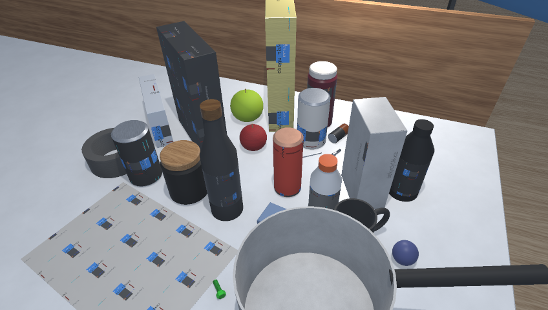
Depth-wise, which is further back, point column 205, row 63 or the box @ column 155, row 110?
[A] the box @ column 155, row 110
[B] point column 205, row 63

A

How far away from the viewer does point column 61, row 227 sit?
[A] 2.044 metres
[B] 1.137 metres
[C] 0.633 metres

C

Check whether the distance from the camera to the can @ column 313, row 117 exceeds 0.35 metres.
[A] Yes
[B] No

A

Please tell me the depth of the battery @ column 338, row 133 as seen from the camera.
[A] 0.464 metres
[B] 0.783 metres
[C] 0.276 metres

B

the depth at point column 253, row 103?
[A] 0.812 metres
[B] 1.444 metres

A

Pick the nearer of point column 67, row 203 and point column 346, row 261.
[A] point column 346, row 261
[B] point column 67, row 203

A

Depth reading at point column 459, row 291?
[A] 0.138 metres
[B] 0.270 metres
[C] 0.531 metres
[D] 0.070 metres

C

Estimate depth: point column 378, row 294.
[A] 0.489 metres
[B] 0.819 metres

A

